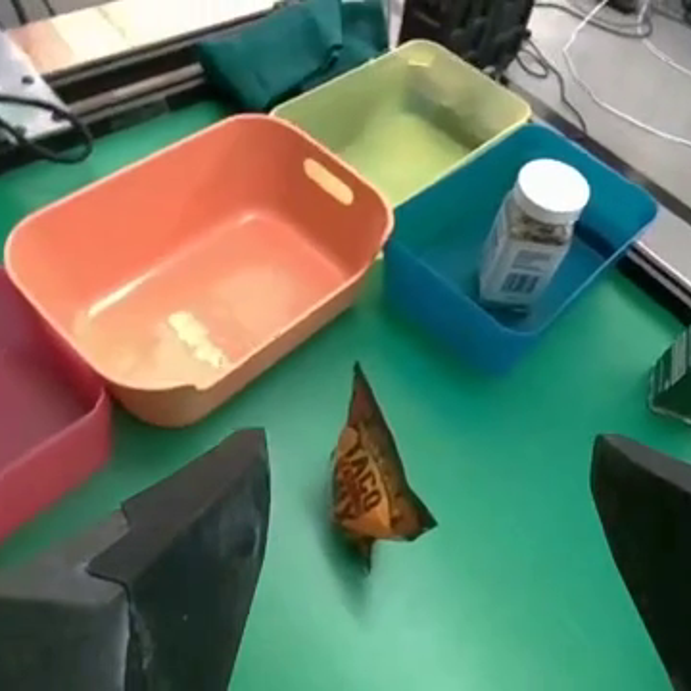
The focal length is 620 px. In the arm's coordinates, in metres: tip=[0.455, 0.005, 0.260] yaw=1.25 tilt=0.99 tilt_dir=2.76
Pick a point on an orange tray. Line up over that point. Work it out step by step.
Orange tray: pixel (190, 265)
Where the gripper would land: (354, 680)
Gap right in the picture ≈ -0.124 m
Gap up in the picture ≈ 0.260 m
Picture right, in the arm's axes = (cos(yaw), sin(yaw)) = (cos(1.25), sin(1.25)) = (0.315, 0.949)
Picture up, in the arm's axes = (-sin(yaw), cos(yaw)) = (-0.949, 0.315)
Move = gap right × picture right + gap up × picture up = -0.124 × (0.315, 0.949) + 0.260 × (-0.949, 0.315) = (-0.286, -0.036) m
Target = tip + move = (0.455, 0.005) + (-0.286, -0.036) = (0.169, -0.031) m
Length of the move = √((-0.286)² + (-0.036)²) = 0.288 m
Lined up before the move (within 0.02 m)? 0.288 ≥ 0.02, so no
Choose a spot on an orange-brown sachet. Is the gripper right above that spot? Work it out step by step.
Orange-brown sachet: pixel (379, 507)
Where the gripper would land: (354, 680)
Gap right in the picture ≈ 0.006 m
Gap up in the picture ≈ 0.062 m
Picture right, in the arm's axes = (cos(yaw), sin(yaw)) = (cos(1.25), sin(1.25)) = (0.315, 0.949)
Picture up, in the arm's axes = (-sin(yaw), cos(yaw)) = (-0.949, 0.315)
Move = gap right × picture right + gap up × picture up = 0.006 × (0.315, 0.949) + 0.062 × (-0.949, 0.315) = (-0.057, 0.025) m
Target = tip + move = (0.455, 0.005) + (-0.057, 0.025) = (0.398, 0.030) m
Length of the move = √((-0.057)² + 0.025²) = 0.062 m
Lined up (within 0.02 m)? 0.062 ≥ 0.02, so no
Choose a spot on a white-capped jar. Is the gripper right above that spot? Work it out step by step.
White-capped jar: pixel (546, 202)
Where the gripper would land: (354, 680)
Gap right in the picture ≈ 0.102 m
Gap up in the picture ≈ 0.242 m
Picture right, in the arm's axes = (cos(yaw), sin(yaw)) = (cos(1.25), sin(1.25)) = (0.315, 0.949)
Picture up, in the arm's axes = (-sin(yaw), cos(yaw)) = (-0.949, 0.315)
Move = gap right × picture right + gap up × picture up = 0.102 × (0.315, 0.949) + 0.242 × (-0.949, 0.315) = (-0.198, 0.173) m
Target = tip + move = (0.455, 0.005) + (-0.198, 0.173) = (0.257, 0.178) m
Length of the move = √((-0.198)² + 0.173²) = 0.263 m
Lined up (within 0.02 m)? 0.263 ≥ 0.02, so no
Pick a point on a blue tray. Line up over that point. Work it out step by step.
Blue tray: pixel (442, 221)
Where the gripper would land: (354, 680)
Gap right in the picture ≈ 0.059 m
Gap up in the picture ≈ 0.316 m
Picture right, in the arm's axes = (cos(yaw), sin(yaw)) = (cos(1.25), sin(1.25)) = (0.315, 0.949)
Picture up, in the arm's axes = (-sin(yaw), cos(yaw)) = (-0.949, 0.315)
Move = gap right × picture right + gap up × picture up = 0.059 × (0.315, 0.949) + 0.316 × (-0.949, 0.315) = (-0.281, 0.156) m
Target = tip + move = (0.455, 0.005) + (-0.281, 0.156) = (0.174, 0.161) m
Length of the move = √((-0.281)² + 0.156²) = 0.321 m
Lined up before the move (within 0.02 m)? 0.321 ≥ 0.02, so no
